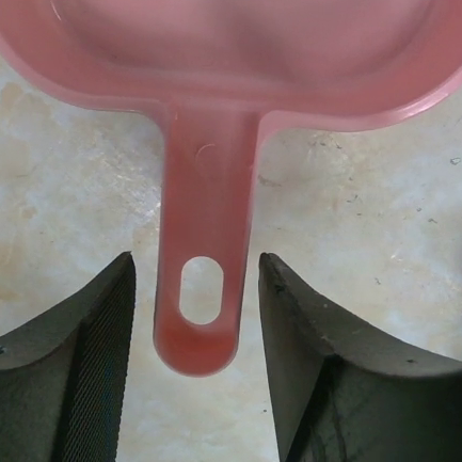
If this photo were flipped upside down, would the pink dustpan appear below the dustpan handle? yes
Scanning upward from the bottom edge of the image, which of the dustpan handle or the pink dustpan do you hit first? the dustpan handle
